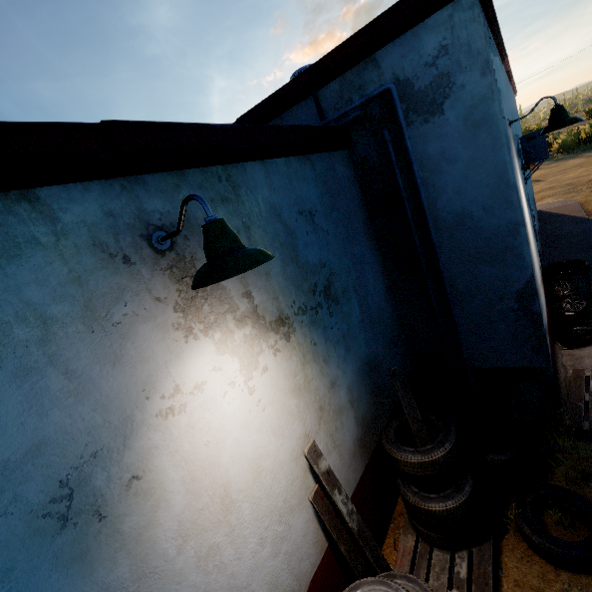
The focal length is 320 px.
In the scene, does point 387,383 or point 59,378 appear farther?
point 387,383

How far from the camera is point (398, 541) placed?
11.1ft

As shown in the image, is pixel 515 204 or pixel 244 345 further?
pixel 515 204

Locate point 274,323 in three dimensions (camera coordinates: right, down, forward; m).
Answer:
(-0.17, 0.22, 2.58)

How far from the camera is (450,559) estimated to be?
3.04 m

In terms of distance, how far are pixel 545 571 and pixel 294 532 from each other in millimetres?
2193

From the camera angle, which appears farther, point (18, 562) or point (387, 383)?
point (387, 383)

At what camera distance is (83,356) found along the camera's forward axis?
1.53 metres

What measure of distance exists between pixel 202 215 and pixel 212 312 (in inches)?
26.3

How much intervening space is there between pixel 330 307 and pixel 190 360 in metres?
1.64

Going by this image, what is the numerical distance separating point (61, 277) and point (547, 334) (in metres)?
5.12

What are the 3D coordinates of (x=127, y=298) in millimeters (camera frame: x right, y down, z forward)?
(-915, 13, 1721)

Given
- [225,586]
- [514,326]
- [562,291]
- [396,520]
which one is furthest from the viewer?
[562,291]

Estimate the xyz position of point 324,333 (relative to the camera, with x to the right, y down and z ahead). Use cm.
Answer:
(27, 36, 310)

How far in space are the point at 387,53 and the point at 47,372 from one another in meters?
4.16

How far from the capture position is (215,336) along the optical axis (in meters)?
2.13

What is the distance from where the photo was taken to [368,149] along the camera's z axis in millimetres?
3927

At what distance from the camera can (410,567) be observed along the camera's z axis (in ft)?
9.79

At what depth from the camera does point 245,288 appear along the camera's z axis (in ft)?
7.84

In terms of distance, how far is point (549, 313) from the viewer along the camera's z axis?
18.8ft

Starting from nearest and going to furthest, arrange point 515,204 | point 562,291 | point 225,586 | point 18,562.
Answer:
point 18,562, point 225,586, point 515,204, point 562,291

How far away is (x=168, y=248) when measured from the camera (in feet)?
6.39

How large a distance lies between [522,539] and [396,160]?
4000mm
